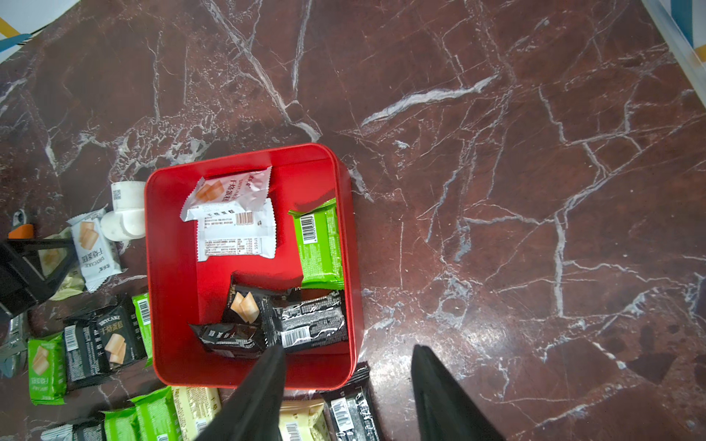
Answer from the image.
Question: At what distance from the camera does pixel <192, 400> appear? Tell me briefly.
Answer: Estimated at 10.4 inches.

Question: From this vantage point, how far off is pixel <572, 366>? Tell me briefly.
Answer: Roughly 8.4 inches.

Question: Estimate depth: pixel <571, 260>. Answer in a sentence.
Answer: Pixel <571, 260> sits about 8.5 inches away.

